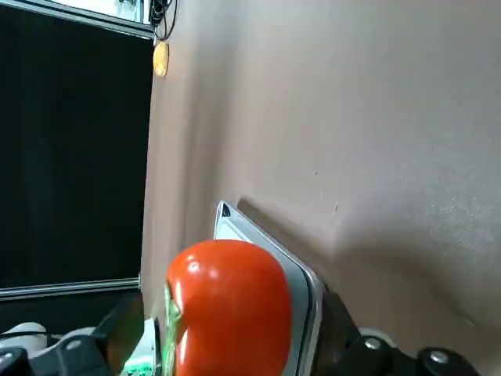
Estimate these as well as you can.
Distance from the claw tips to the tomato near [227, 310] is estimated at 1.5 cm.
